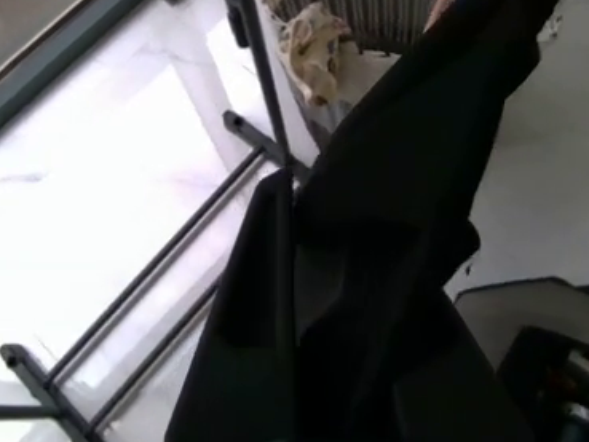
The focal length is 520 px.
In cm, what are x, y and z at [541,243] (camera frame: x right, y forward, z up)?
(51.7, 112.2, -4.7)

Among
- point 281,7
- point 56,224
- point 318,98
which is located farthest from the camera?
point 56,224

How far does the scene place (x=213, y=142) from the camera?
1.30 meters

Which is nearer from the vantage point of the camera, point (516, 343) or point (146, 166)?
point (516, 343)

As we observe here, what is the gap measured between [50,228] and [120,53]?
1.782 ft

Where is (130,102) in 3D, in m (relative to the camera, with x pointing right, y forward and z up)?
(-0.449, 1.376, 0.318)

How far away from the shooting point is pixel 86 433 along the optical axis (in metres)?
1.05

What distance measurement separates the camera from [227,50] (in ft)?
4.59

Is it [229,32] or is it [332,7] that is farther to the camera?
[229,32]

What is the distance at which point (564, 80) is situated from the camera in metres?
1.26

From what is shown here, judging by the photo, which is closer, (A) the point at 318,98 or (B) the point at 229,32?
(A) the point at 318,98

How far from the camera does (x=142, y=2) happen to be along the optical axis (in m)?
1.49

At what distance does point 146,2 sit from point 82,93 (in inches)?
13.34

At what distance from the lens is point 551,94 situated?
1247 mm

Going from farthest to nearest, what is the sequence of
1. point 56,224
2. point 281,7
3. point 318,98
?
point 56,224 → point 281,7 → point 318,98

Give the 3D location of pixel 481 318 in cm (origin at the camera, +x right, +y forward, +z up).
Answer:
(29.0, 83.6, -15.3)

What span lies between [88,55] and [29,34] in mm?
175

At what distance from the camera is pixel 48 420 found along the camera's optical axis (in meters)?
1.09

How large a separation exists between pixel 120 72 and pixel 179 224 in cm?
51.3

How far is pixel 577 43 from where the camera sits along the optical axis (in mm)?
1289

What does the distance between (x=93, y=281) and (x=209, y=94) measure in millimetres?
557

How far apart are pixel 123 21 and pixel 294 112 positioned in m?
0.62

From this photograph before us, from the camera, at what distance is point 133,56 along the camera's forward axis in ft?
4.71
